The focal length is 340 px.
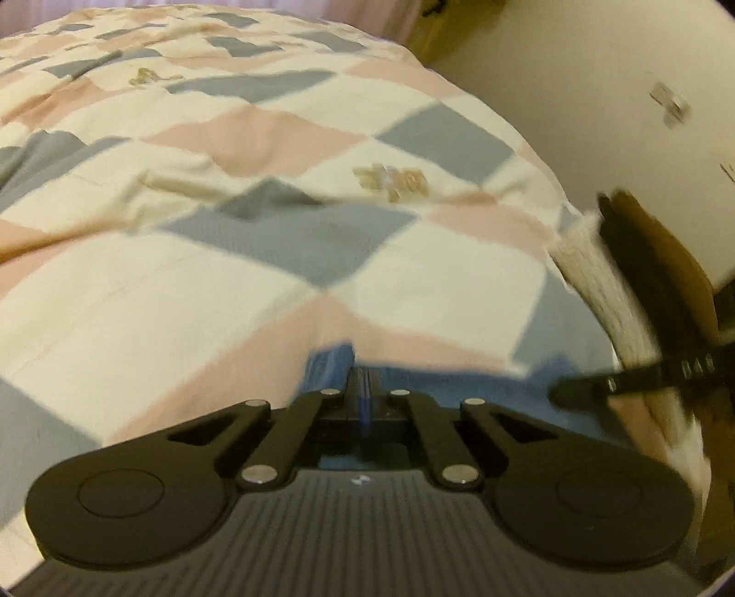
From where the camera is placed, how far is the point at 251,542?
0.043 metres

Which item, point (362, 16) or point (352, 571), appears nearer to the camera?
point (352, 571)

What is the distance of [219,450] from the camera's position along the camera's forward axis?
0.066m

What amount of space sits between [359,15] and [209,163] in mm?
1696

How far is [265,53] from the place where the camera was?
0.498m

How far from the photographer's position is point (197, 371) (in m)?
0.137

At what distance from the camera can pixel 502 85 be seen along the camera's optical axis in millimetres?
1402

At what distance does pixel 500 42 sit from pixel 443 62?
0.437 metres

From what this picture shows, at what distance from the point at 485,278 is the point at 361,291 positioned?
113mm

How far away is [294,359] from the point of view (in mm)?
164

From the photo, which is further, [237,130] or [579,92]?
[579,92]

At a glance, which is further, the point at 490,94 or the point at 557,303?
the point at 490,94

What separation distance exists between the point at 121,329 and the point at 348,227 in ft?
0.586

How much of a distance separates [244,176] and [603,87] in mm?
1511

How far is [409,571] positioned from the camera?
0.125 feet

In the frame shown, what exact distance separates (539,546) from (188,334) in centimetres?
15.8

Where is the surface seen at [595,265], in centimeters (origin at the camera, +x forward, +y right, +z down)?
(32.6, 26.5, -3.3)

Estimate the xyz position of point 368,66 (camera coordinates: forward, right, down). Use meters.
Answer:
(0.421, 0.008, -0.331)

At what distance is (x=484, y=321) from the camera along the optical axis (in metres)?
0.240

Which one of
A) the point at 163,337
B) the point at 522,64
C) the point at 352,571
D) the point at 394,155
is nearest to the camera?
the point at 352,571

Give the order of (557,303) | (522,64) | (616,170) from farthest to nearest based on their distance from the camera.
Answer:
(522,64), (616,170), (557,303)

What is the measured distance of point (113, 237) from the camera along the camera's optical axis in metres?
0.174

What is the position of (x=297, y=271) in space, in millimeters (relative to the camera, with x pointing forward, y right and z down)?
(213, -41, -15)
